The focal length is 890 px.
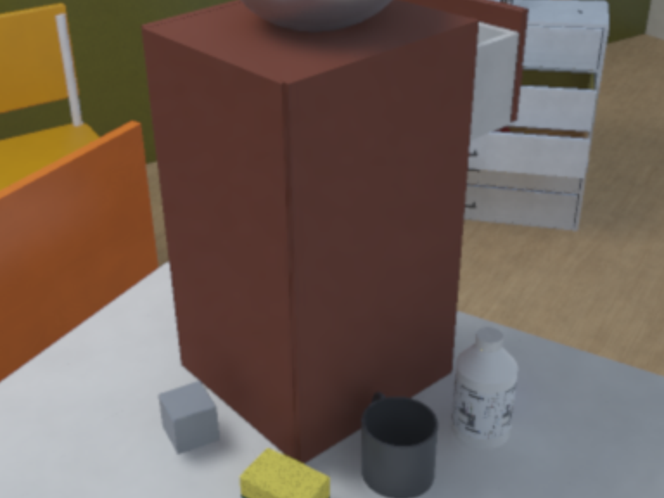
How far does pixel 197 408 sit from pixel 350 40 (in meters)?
0.46

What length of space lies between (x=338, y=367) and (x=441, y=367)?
203mm

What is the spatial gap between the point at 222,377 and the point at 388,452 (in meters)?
0.25

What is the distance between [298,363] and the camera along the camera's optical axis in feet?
3.18

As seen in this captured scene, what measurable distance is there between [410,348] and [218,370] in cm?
24.1

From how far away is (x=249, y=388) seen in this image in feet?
3.51

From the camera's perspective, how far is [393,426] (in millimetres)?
1057

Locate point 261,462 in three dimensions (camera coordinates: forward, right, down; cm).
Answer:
(100.2, -7.9, 24.0)

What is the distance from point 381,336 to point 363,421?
10.6 centimetres

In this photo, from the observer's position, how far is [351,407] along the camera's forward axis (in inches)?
42.12

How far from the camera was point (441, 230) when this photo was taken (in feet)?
3.45

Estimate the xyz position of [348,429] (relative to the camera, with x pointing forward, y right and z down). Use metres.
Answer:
(1.084, 0.019, 0.218)

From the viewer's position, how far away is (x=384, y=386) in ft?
3.61

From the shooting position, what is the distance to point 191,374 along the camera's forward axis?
1.19 metres

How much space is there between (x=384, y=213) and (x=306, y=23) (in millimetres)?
219

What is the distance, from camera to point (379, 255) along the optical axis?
99.1cm

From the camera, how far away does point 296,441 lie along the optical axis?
40.66 inches

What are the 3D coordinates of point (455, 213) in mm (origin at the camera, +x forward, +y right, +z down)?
(1058, 144, -42)
